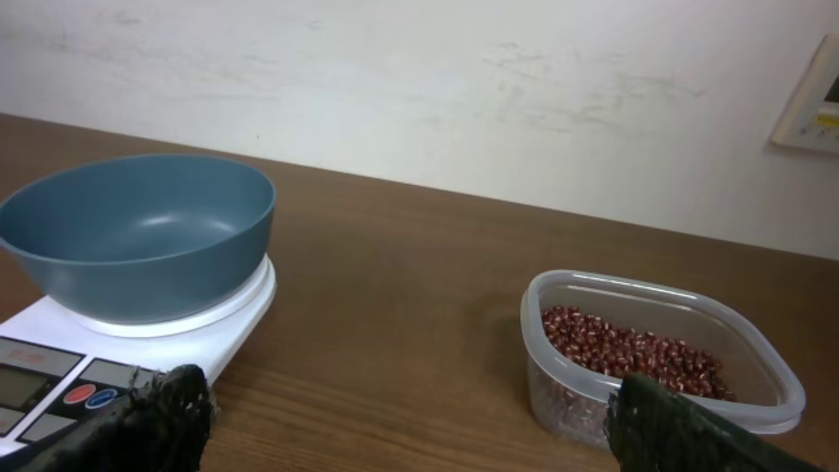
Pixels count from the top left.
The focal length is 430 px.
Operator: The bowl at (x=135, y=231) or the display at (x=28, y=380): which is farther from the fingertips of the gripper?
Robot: The bowl.
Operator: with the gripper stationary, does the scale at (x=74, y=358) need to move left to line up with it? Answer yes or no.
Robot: No.
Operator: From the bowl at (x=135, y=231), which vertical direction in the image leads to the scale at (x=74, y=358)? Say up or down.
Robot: Down.
